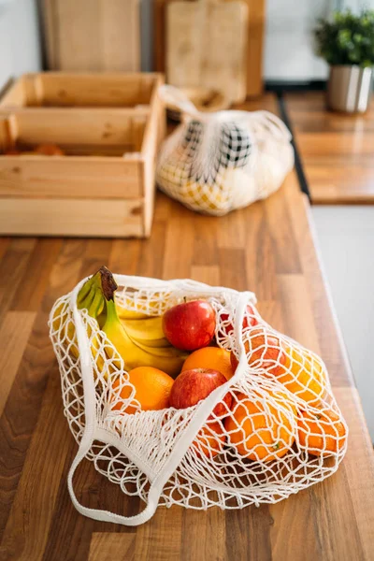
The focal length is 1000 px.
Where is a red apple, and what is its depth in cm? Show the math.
Position in the image: (198, 389)
Edge pixels: (171, 388), (230, 394)
Size in the image = √((230 - 171)² + (394 - 388)²) = 59 px
Actual size ≈ 7.3 cm
Distance = focal length · actual size / size in the image = 1000 · 7.3 / 59 = 123.7 cm
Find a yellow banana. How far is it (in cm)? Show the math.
Position in the image: (93, 309)
Edge pixels: (72, 355), (101, 267)
Size in the image = √((101 - 72)² + (355 - 267)²) = 93 px
Actual size ≈ 12.1 cm
Distance = focal length · actual size / size in the image = 1000 · 12.1 / 93 = 130.1 cm
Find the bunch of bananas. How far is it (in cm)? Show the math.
Position in the image: (122, 329)
Edge pixels: (77, 298), (179, 370)
Size in the image = √((179 - 77)² + (370 - 298)²) = 125 px
Actual size ≈ 16.9 cm
Distance = focal length · actual size / size in the image = 1000 · 16.9 / 125 = 135.2 cm
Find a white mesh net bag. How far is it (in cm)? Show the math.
Position in the image: (212, 432)
Edge pixels: (61, 376), (344, 446)
Size in the image = √((344 - 61)² + (446 - 376)²) = 292 px
Actual size ≈ 36.6 cm
Distance = focal length · actual size / size in the image = 1000 · 36.6 / 292 = 125.3 cm
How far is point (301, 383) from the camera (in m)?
1.271
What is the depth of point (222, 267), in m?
1.738
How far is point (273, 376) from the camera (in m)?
1.260
